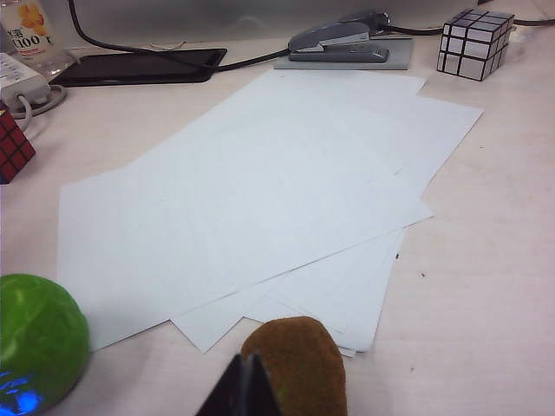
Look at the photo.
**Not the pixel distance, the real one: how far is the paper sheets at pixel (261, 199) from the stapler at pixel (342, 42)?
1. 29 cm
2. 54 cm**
1

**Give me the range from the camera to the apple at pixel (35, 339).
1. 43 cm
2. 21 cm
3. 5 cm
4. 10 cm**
2

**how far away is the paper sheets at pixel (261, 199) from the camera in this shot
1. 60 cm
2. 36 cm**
2

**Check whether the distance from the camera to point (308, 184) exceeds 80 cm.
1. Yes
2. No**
2

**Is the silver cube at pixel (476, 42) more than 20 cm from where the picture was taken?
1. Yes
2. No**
1

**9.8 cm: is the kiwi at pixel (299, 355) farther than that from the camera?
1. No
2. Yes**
2

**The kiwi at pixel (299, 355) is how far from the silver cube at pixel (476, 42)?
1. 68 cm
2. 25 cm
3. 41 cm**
3

